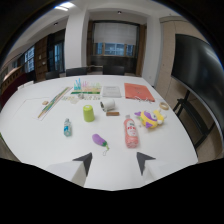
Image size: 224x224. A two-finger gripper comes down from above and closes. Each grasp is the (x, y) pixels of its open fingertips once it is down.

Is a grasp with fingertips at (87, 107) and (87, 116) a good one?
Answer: Yes

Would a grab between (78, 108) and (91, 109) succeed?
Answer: No

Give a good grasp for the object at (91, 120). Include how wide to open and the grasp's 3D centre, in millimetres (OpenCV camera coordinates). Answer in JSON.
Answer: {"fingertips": [[81, 113], [94, 110]], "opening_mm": 82, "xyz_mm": [-143, -4, 515]}

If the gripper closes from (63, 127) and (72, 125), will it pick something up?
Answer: Yes

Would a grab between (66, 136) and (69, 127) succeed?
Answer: No

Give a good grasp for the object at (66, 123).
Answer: [[62, 129], [73, 128]]

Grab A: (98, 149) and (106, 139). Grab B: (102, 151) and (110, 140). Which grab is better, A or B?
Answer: A

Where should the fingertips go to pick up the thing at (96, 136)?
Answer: [[93, 147], [104, 137]]

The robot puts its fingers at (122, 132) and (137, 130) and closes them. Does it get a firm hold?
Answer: Yes

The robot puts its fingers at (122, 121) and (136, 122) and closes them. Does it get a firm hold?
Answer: No

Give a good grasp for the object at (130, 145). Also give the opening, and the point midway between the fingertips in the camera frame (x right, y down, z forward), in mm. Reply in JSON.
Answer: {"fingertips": [[122, 133], [137, 132]], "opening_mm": 86, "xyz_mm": [94, 107, 440]}

